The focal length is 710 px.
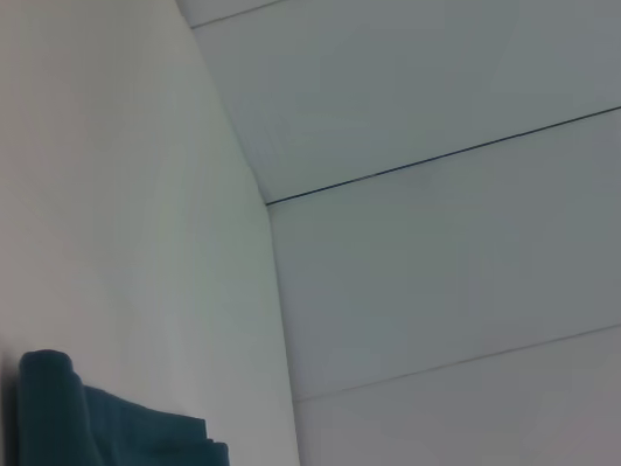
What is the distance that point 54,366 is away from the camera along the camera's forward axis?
1.032 feet

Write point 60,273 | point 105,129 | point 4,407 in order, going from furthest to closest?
point 105,129, point 60,273, point 4,407

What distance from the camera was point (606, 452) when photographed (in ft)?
2.954

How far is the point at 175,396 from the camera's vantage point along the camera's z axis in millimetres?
527

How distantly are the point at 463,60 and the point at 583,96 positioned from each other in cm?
23.5

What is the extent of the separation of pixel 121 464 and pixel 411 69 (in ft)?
2.692

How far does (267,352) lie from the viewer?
36.49 inches

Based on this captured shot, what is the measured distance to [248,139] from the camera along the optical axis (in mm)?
1121

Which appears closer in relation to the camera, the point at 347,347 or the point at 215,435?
the point at 215,435

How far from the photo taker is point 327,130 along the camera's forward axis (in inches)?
44.77

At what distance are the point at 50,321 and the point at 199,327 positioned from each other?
10.76 inches

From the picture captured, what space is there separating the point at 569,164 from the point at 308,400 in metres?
0.564

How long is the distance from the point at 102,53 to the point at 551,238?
0.765 metres

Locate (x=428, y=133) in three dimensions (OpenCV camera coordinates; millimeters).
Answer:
(195, -164, 1181)

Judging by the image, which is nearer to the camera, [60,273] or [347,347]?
[60,273]

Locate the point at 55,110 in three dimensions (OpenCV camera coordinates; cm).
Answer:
(-16.0, -7.7, 44.2)

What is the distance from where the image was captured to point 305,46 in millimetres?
1007

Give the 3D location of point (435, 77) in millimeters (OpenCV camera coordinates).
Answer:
(191, -237, 1094)

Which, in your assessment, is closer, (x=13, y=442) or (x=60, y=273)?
(x=13, y=442)

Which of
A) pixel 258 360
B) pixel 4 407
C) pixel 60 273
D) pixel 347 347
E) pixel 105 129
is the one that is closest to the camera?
pixel 4 407

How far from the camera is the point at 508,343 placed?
101.1cm

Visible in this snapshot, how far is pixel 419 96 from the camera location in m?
1.116

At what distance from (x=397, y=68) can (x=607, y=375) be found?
0.517 meters
